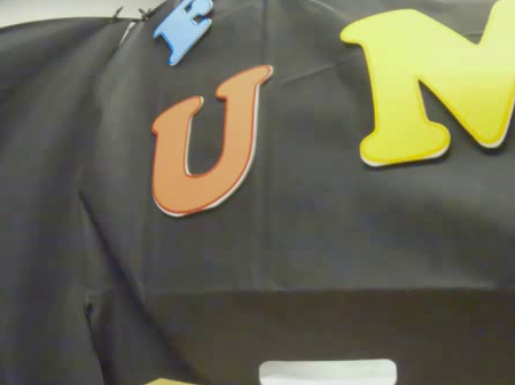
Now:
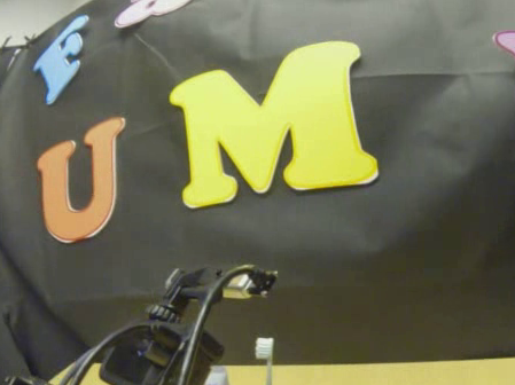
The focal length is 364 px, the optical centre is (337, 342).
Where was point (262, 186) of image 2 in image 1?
[492, 138]
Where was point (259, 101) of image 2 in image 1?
[474, 40]
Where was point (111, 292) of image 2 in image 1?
[230, 286]
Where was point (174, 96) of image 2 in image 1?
[348, 34]
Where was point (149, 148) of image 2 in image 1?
[309, 94]
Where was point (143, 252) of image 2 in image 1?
[289, 228]
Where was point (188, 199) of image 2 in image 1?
[369, 154]
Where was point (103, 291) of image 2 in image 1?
[218, 283]
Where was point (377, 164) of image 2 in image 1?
out of view
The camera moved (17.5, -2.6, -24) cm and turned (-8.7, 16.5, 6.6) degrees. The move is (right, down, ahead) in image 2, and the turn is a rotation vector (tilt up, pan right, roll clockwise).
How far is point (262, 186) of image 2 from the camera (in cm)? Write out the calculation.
Same point in image 1: (492, 138)
Lens distortion: too large to triangulate
Depth by eye ≈ 55.4 cm
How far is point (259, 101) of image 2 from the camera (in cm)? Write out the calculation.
Same point in image 1: (474, 40)
Lens distortion: too large to triangulate
Depth by eye ≈ 48.0 cm
